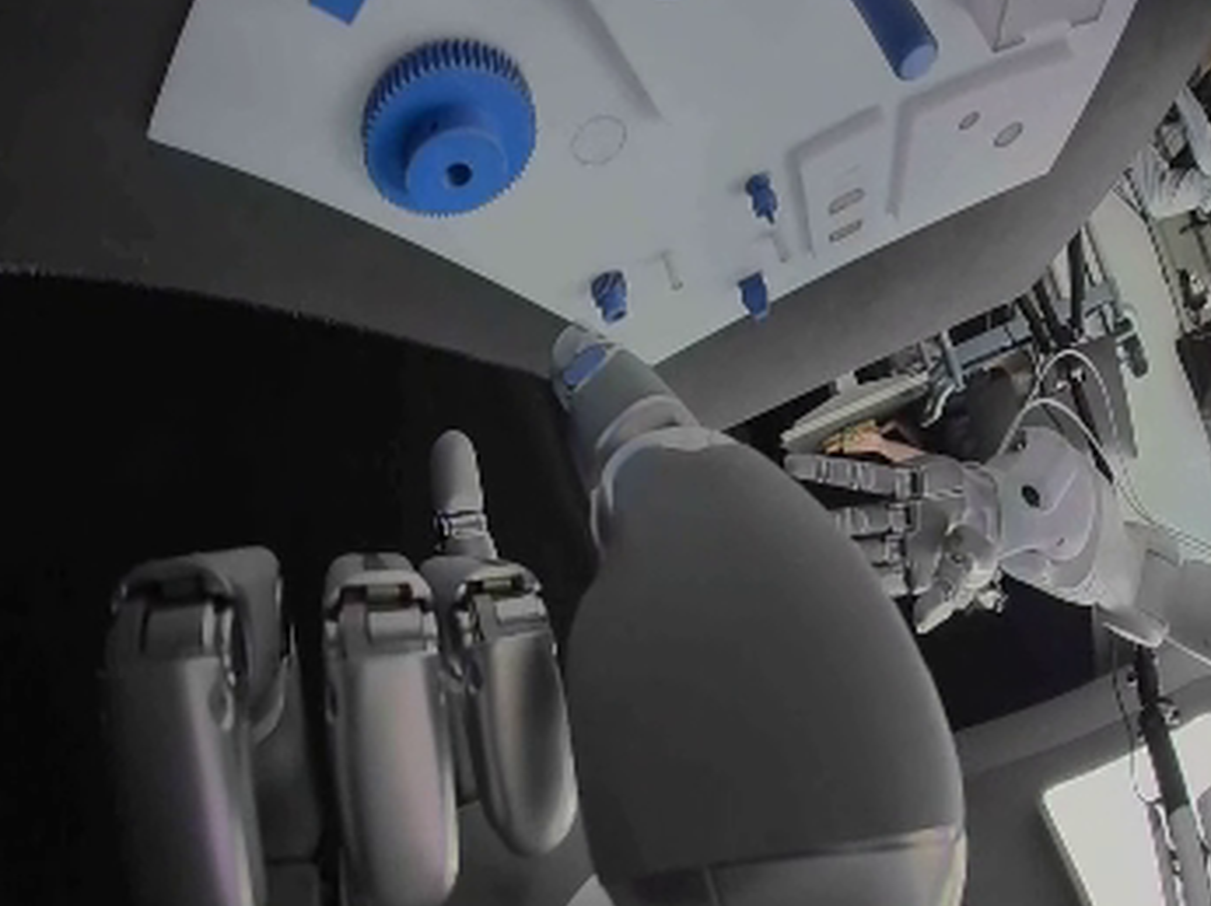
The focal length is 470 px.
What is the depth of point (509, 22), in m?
0.113
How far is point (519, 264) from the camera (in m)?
0.228
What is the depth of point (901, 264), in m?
0.362
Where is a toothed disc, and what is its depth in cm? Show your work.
Pixel: (456, 131)
Opposite edges: (448, 43), (448, 215)
Size in pixels = 215 − 43 = 172 px
Real size ≈ 4.8 cm
Distance from the camera = focal length × real size / size in pixels = 470 × 4.8 / 172 = 13.1 cm
